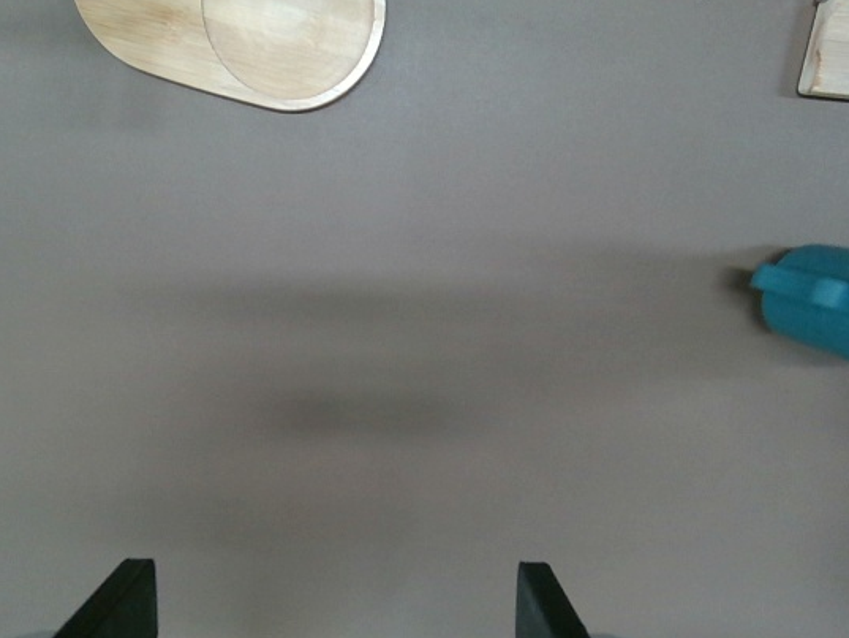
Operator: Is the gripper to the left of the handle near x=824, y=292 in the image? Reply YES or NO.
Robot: YES
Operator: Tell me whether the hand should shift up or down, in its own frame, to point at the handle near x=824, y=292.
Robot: up
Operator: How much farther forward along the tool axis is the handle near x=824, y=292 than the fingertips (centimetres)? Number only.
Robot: 26.1
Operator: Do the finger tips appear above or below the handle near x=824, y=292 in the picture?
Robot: below
